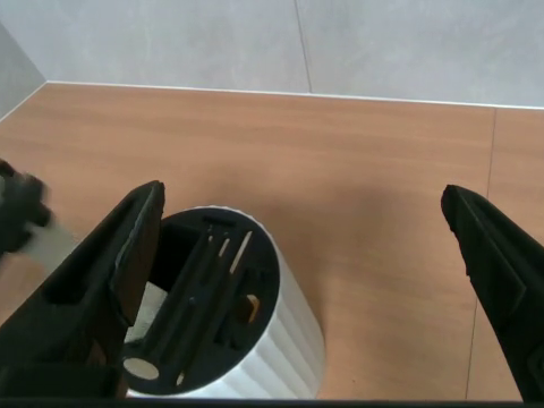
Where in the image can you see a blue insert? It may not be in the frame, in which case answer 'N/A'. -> N/A
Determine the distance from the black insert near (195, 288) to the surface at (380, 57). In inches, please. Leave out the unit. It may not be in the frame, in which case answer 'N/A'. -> 19.9
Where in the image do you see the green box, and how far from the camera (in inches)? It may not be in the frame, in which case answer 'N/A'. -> N/A
